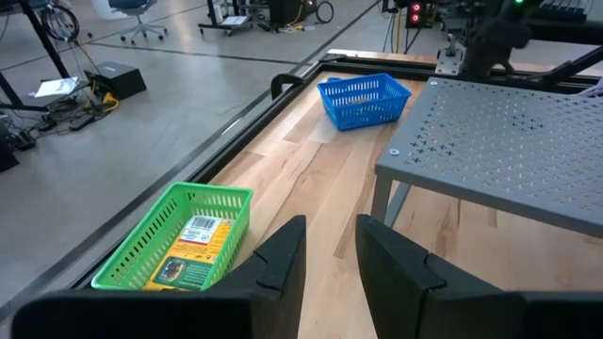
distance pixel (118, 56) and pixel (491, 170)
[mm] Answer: about 4553 millimeters
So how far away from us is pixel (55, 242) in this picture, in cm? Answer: about 154.3 centimeters
